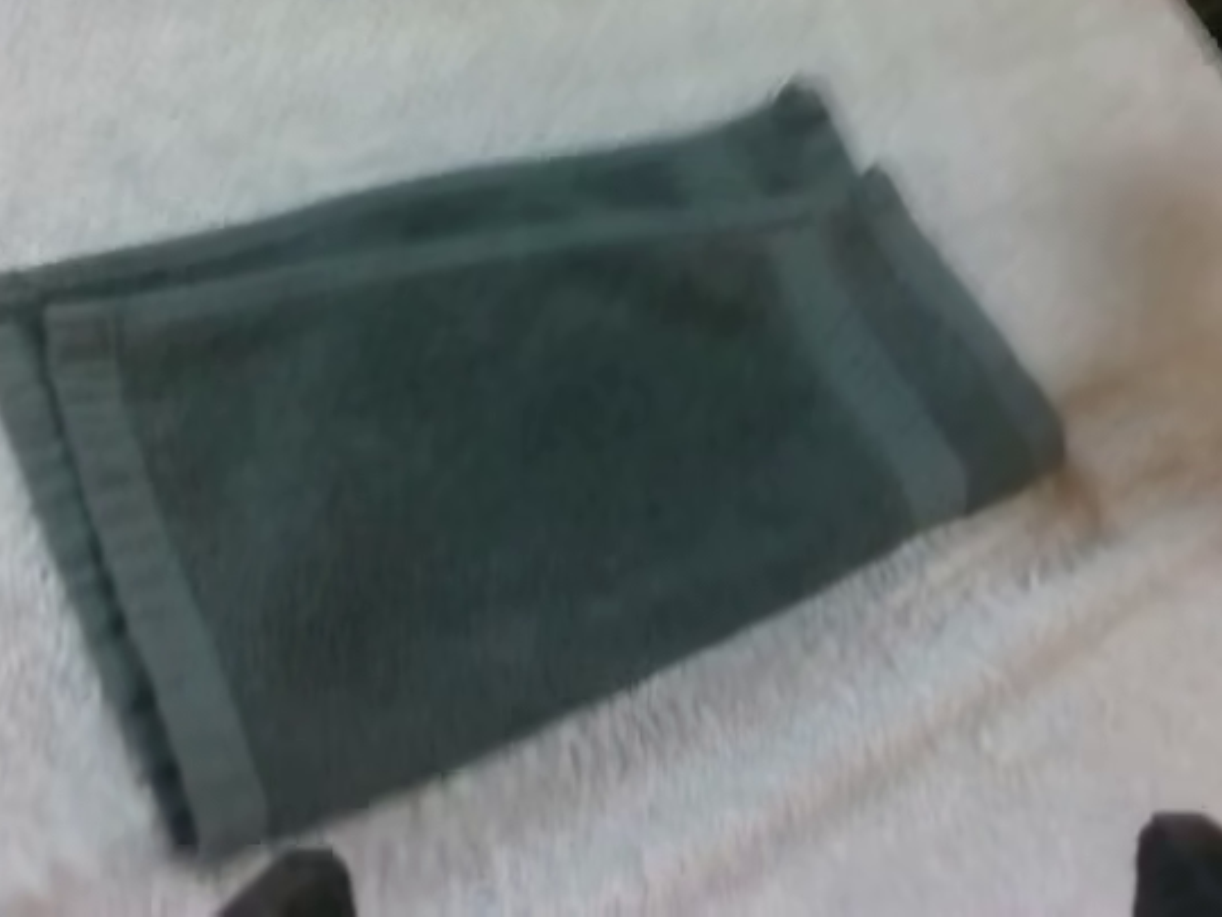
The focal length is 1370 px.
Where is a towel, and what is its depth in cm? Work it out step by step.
Location: (526, 467)
Edge pixels: (435, 178), (631, 683)
Apparent size = sqrt((631 - 435)^2 + (683 - 178)^2) = 542 px
Real size ≈ 14.8 cm
Distance from the camera = focal length * real size / apparent size = 1370 * 14.8 / 542 = 37.4 cm
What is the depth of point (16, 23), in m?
0.352
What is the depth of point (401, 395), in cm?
34.9
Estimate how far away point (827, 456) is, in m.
0.398
